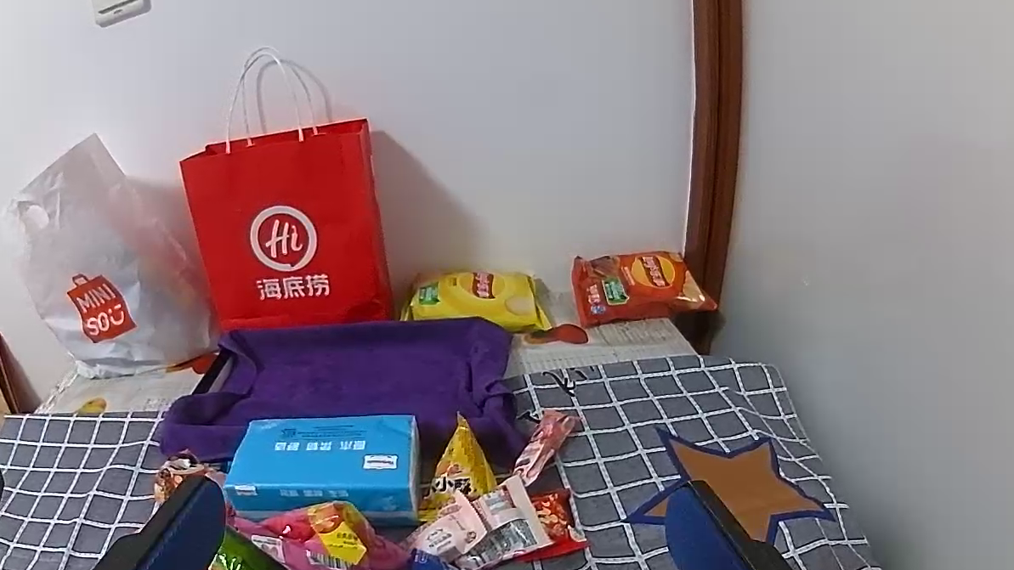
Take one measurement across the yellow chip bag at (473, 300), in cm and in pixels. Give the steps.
Real span ≈ 16.8 cm
Edges: (409, 298), (538, 303)
Apparent span = √((538 - 409)² + (303 - 298)²) = 129 px
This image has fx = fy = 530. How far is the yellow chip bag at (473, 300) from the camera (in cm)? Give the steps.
Depth = focal length · real span / apparent span = 530 · 16.8 / 129 = 69.0 cm
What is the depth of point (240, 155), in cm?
54.5
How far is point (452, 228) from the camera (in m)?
0.72
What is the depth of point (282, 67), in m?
0.59
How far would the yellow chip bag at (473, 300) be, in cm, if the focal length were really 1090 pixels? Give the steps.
Depth = focal length · real span / apparent span = 1090 · 16.8 / 129 = 142.0 cm
